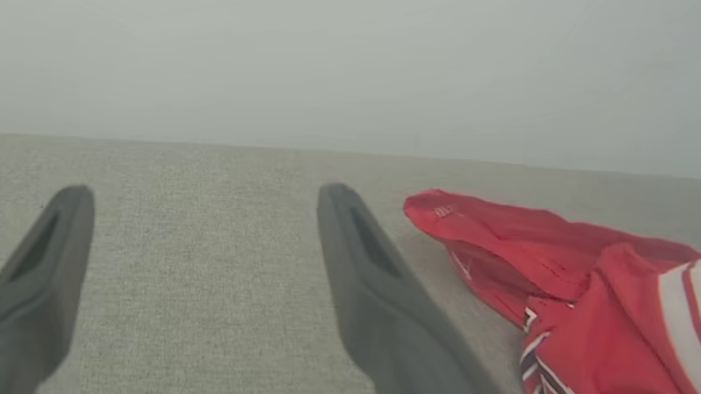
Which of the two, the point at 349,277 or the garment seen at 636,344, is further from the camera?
the garment seen at 636,344
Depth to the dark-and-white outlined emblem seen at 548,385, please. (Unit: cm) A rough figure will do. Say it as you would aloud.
twenty-nine centimetres
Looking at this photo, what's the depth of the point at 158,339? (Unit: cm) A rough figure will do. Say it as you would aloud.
twenty-seven centimetres
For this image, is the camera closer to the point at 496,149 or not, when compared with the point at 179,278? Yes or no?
no
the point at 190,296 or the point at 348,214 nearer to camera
the point at 348,214
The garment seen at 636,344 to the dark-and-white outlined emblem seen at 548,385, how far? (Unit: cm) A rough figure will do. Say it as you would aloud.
four centimetres
